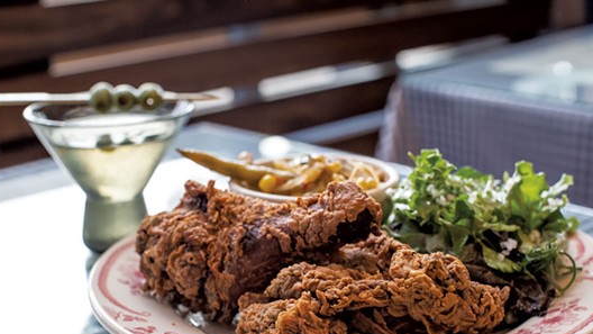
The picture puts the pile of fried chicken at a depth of 74 centimetres.
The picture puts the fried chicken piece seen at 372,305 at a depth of 73 centimetres.
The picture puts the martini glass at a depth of 92 centimetres.
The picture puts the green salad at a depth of 84 centimetres.
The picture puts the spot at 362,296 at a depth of 73 centimetres.
